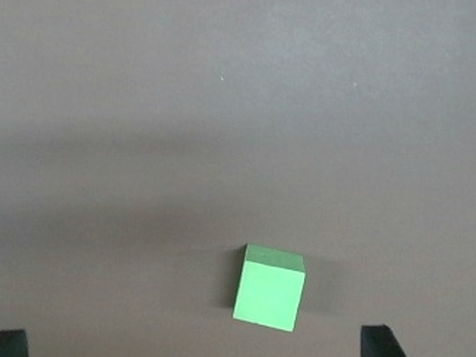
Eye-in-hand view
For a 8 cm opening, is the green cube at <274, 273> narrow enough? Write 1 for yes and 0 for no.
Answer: 1
